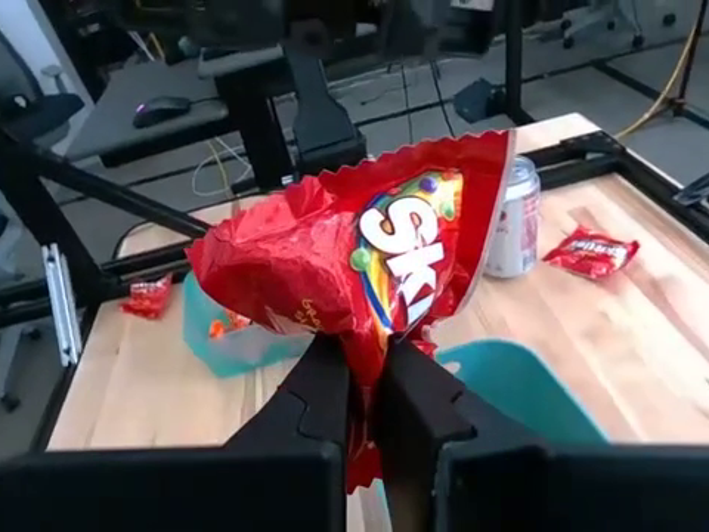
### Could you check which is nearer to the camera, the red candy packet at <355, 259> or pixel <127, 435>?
The red candy packet at <355, 259>.

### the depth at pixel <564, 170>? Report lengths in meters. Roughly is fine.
0.66 m.

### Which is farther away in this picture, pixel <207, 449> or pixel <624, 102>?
Pixel <624, 102>.

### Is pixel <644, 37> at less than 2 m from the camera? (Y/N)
N.

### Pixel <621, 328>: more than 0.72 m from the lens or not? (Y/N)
N.

